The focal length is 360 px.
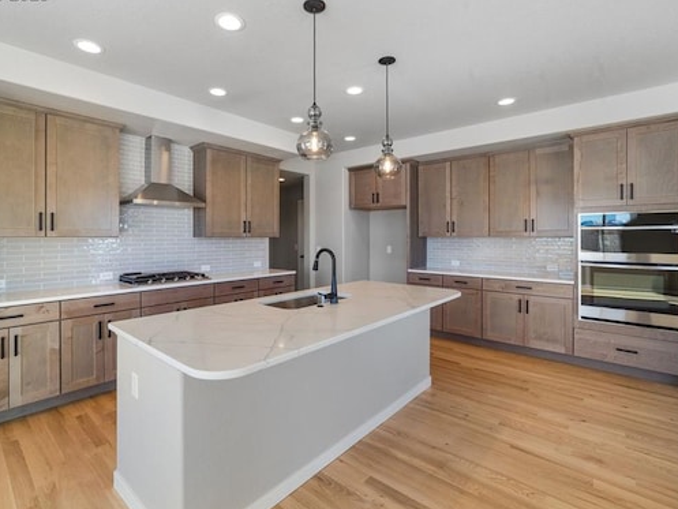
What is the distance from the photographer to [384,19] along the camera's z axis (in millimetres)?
2122

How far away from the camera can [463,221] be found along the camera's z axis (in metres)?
4.78

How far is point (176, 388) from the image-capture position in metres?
1.48

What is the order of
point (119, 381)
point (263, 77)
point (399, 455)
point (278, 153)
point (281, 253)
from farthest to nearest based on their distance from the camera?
point (281, 253), point (278, 153), point (263, 77), point (399, 455), point (119, 381)

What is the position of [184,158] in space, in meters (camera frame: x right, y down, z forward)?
(-1.85, -1.15, 4.13)

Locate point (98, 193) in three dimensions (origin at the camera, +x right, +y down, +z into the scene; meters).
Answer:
(-2.18, -0.56, 3.10)

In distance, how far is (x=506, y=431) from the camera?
264 cm

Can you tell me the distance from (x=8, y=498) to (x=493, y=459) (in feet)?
8.95

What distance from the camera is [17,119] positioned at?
2.63m

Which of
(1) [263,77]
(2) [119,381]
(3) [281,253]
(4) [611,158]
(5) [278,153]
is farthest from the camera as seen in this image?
(3) [281,253]

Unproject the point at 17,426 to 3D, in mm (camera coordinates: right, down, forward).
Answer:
(-2349, 1248, 2505)

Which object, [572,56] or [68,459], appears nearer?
[68,459]

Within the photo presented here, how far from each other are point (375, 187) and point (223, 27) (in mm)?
3367

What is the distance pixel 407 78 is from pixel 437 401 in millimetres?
2704

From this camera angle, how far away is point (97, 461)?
2.14 metres

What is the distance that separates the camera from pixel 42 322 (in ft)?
8.63

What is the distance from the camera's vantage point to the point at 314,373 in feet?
7.06

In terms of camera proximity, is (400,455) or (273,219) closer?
(400,455)

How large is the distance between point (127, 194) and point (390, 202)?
3.32 meters

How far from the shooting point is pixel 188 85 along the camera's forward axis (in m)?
3.04

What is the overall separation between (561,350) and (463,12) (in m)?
3.48

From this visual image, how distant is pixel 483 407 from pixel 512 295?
5.57 ft

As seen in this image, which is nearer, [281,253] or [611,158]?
[611,158]
